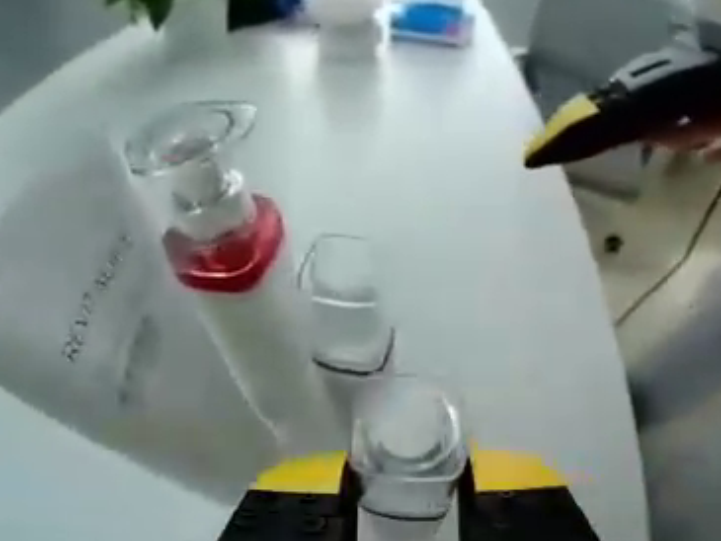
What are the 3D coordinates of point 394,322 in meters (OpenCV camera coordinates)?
(0.021, 0.033, 0.265)

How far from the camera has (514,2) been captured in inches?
64.41

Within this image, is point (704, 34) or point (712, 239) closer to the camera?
point (704, 34)

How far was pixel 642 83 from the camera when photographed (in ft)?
0.521

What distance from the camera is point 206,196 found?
0.118 metres

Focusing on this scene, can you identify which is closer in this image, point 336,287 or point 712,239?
point 336,287

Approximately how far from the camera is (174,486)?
7.60 inches

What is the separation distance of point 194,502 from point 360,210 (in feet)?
0.818

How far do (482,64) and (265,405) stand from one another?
1.995 ft

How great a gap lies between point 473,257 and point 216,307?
0.216 meters

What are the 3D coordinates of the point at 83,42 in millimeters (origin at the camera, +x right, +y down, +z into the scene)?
(-1812, -1447, 1944)

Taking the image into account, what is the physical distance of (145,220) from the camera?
94 millimetres

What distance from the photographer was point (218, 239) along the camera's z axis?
0.412 feet

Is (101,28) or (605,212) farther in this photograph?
(101,28)

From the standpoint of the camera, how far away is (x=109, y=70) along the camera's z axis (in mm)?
728

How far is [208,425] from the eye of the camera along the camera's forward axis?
11.7 cm

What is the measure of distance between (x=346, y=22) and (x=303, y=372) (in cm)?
54.8

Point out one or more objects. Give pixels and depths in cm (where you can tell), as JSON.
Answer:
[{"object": "short bottle", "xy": [350, 303], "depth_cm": 13.1}, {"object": "round white table", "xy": [510, 241], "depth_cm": 31.1}, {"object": "clear cap", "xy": [403, 455]}]
